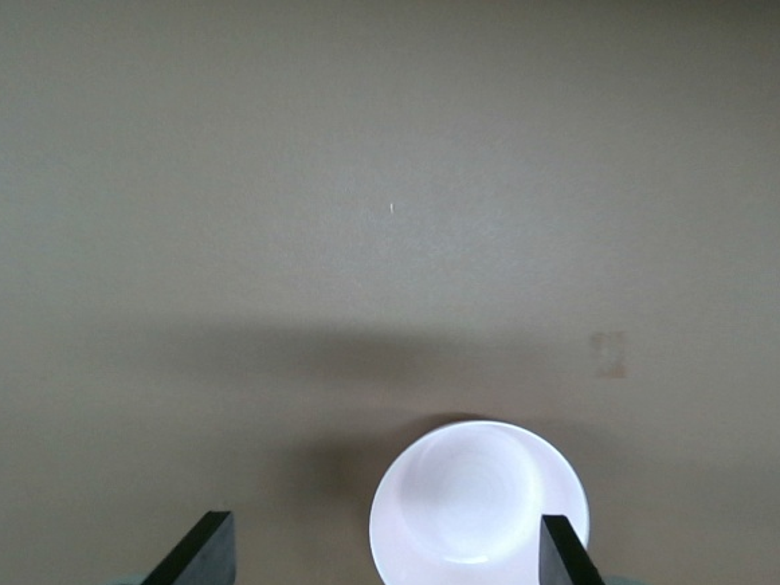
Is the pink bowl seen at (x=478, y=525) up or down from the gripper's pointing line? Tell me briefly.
It's down.
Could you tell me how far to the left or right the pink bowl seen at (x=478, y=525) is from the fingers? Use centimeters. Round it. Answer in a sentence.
The lateral shift required before the jaws line up with the pink bowl seen at (x=478, y=525) is 5 cm to the right.
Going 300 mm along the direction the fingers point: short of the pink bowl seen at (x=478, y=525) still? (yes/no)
no
